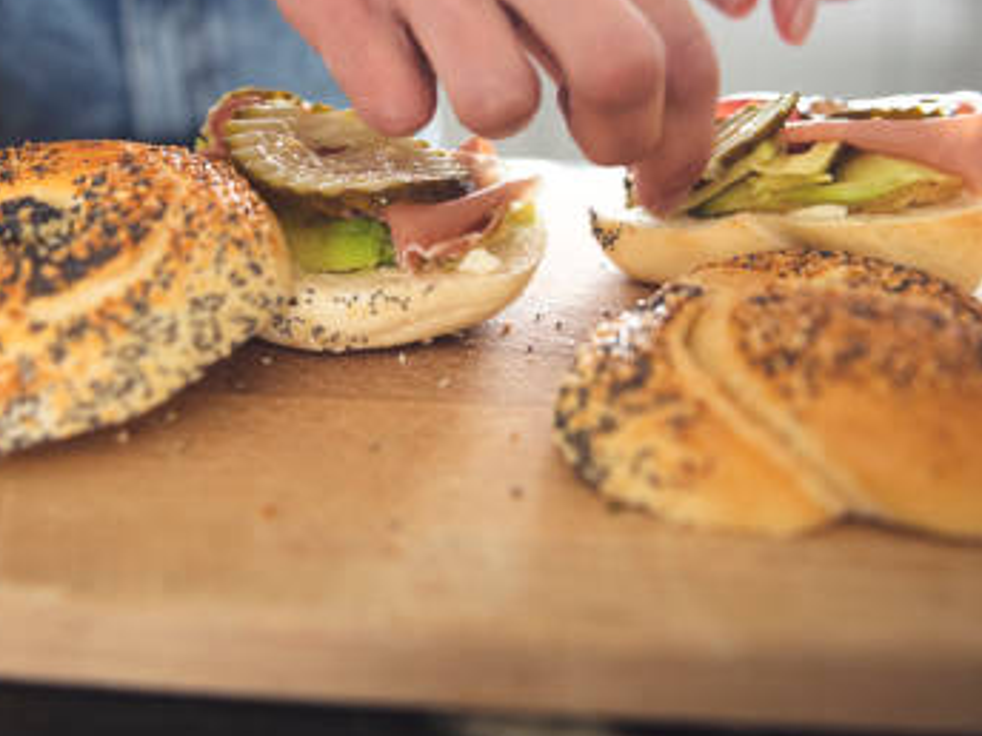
Please tell me whether the avocado slice at (843, 189) or the blue jeans at (7, 9) is farther from the camera. Tell me briefly.
My answer is the blue jeans.
From where the camera stands, is point (418, 235) or the sesame seed bagel at (843, 406) closer? Tell me briefly.
Pretty sure it's the sesame seed bagel at (843, 406).
Tell me the distance from the viewpoint to the sliced ham at (917, 138). Tell me briefly.
The camera is 15.9 in from the sliced ham at (917, 138).
distance from camera to point (817, 192)? Tell me briefly.
Close to 16.0 in.
Give me the direct distance from the sliced ham at (917, 138) to the blue jeans at (7, 9). Tell me briefly.
Just about 11.6 in.
